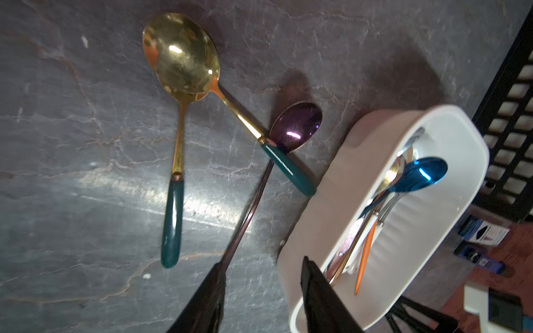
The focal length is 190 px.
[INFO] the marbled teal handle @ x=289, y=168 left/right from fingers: right: 23 mm
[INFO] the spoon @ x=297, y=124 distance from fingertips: 103 mm
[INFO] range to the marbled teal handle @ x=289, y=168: 174 mm
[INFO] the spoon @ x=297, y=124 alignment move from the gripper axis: right: 26 mm, then up: 47 mm
